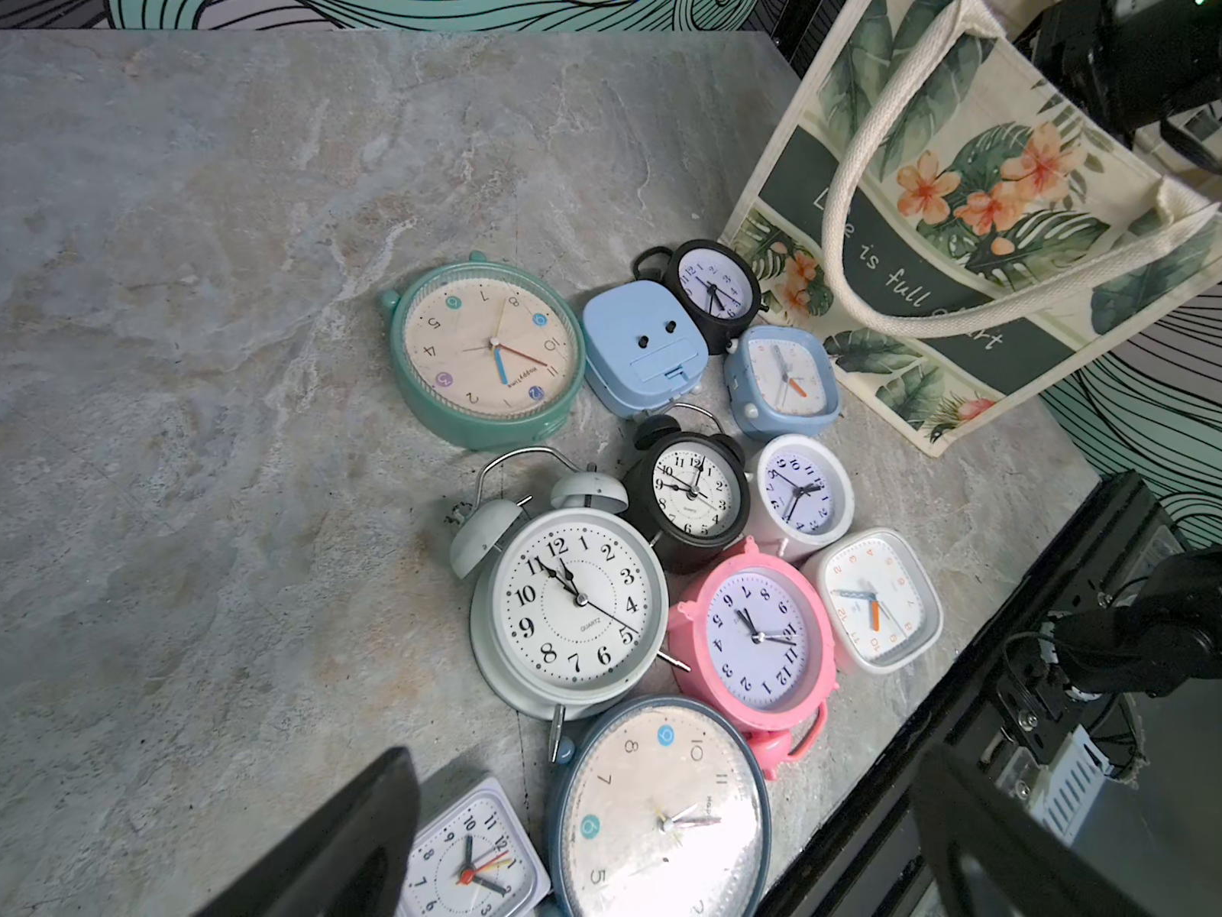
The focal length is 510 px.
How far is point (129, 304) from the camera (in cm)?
30.9
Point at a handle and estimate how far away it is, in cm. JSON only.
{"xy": [1183, 208], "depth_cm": 28.4}
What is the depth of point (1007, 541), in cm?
50.6
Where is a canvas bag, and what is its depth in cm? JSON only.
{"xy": [1015, 240], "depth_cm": 33.7}
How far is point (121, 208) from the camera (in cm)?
32.8
